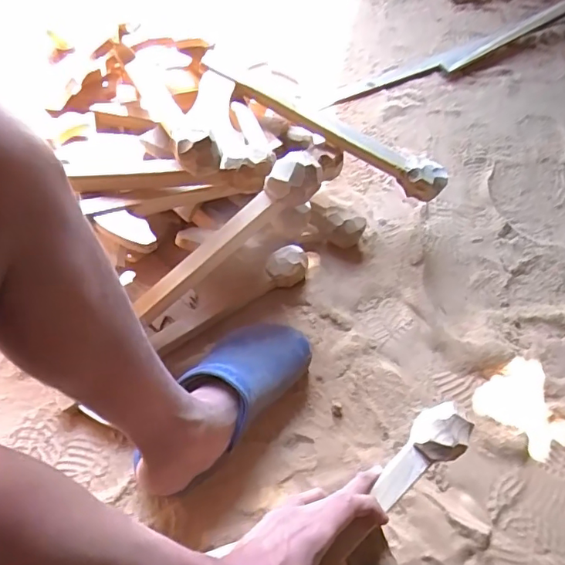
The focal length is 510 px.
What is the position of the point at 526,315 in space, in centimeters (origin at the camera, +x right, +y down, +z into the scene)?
(35.9, 4.8, 75.9)

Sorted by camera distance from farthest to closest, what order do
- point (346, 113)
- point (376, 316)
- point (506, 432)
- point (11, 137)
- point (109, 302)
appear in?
point (346, 113) → point (376, 316) → point (506, 432) → point (109, 302) → point (11, 137)

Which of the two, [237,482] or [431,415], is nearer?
[431,415]

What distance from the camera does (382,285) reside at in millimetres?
761

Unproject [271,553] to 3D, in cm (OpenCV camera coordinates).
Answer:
(-0.9, 21.4, 40.7)

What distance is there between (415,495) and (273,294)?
320 millimetres

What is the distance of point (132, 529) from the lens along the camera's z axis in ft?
1.118

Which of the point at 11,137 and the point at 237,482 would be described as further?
the point at 237,482

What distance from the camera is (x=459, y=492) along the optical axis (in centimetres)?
64.6

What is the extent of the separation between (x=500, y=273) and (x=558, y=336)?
120 mm

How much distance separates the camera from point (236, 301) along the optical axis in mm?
717

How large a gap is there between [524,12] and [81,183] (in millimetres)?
931

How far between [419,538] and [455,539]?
0.145 ft

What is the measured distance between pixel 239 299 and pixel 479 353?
34.3 cm

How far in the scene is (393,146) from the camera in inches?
34.55

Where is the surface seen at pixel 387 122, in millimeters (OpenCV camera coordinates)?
(183, -280, 899)

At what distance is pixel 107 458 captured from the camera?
64.9cm

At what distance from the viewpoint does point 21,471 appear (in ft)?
0.953

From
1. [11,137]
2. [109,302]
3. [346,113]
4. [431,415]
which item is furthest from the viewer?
[346,113]

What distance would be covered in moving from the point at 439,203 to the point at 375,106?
0.732 feet

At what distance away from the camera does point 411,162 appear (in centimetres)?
71.3

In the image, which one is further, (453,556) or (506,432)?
(506,432)

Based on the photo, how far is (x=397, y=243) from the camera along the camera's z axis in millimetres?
801
